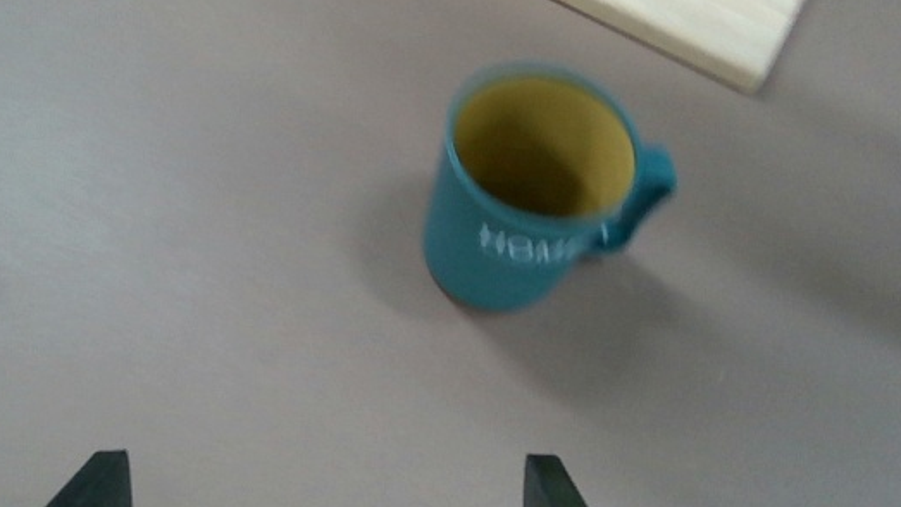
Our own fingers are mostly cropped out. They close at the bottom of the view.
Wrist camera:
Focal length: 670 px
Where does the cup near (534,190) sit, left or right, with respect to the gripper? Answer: right
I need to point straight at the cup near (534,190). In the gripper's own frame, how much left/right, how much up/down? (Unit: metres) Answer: Move 0.096 m right and 0.072 m up.
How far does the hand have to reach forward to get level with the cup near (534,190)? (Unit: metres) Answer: That'd be 0.189 m.
